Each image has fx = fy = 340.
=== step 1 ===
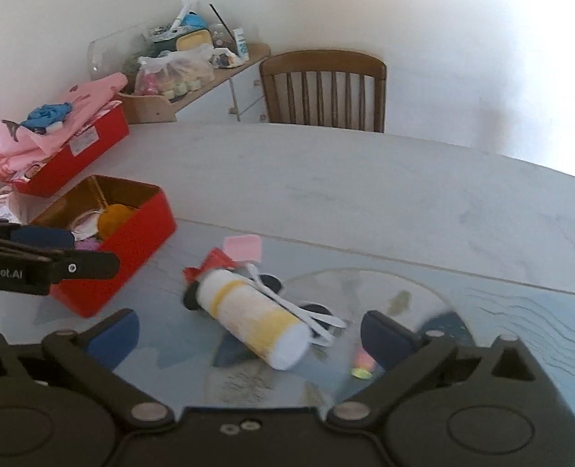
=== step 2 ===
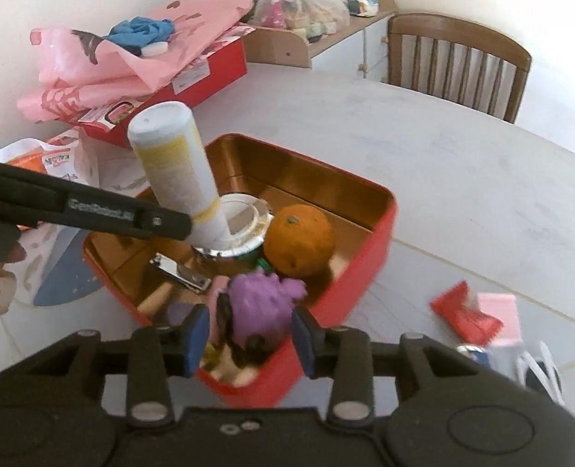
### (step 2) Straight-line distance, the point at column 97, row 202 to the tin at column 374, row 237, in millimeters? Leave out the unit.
165

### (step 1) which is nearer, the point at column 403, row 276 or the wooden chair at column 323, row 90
point at column 403, row 276

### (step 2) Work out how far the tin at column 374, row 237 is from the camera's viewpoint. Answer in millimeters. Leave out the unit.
220

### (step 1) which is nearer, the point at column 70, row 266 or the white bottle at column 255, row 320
point at column 70, row 266

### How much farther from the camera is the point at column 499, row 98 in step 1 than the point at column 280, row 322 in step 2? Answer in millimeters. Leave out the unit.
749

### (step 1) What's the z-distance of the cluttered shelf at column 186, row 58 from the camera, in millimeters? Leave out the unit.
822

